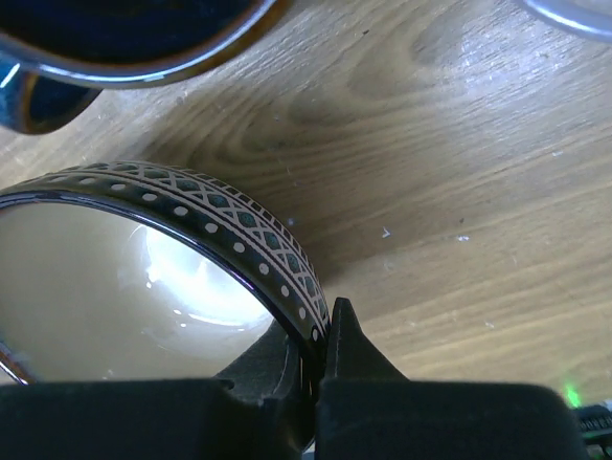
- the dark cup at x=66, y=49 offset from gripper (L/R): 2.8 cm left
